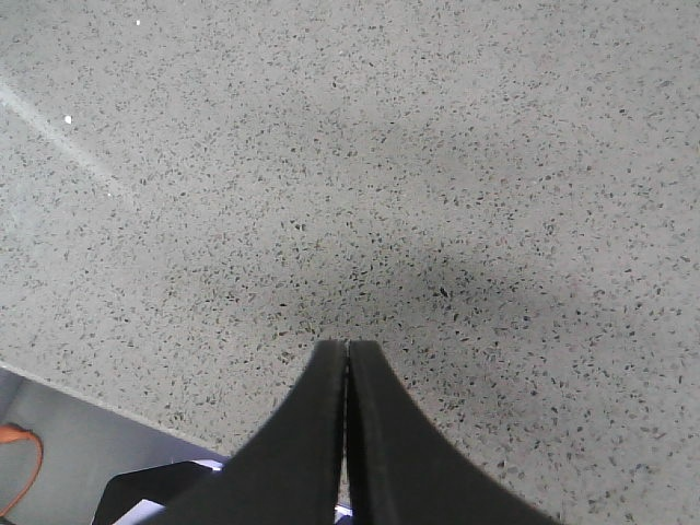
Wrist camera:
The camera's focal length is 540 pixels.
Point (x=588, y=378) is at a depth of 24 centimetres.
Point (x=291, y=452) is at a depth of 7 centimetres.
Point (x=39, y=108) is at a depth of 35 centimetres.
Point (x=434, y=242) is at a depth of 28 centimetres.
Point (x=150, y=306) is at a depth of 29 centimetres.
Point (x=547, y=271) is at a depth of 26 centimetres.
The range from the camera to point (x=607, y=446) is 23 centimetres.
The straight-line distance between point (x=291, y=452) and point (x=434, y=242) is 21 centimetres.
